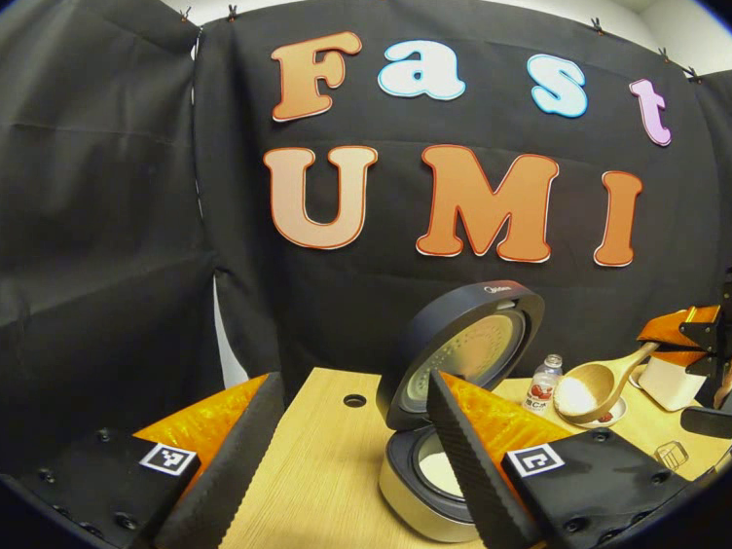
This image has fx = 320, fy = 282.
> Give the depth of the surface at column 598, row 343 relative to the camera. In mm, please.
749 mm
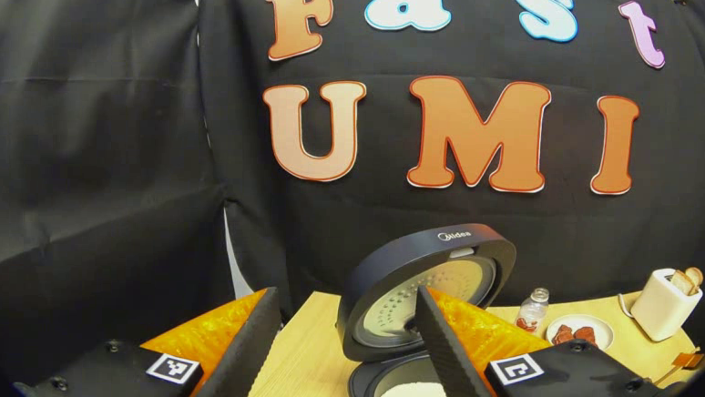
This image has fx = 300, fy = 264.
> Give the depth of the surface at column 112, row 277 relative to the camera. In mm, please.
519 mm
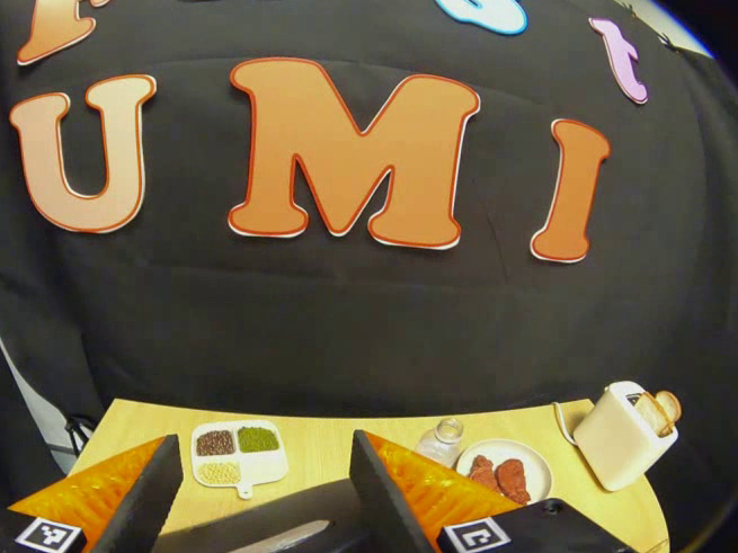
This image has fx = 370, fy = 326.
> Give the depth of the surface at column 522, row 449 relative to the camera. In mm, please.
573 mm
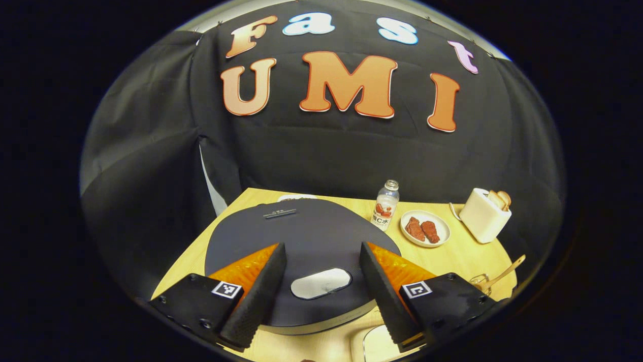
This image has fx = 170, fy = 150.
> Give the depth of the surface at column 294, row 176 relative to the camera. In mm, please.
726 mm
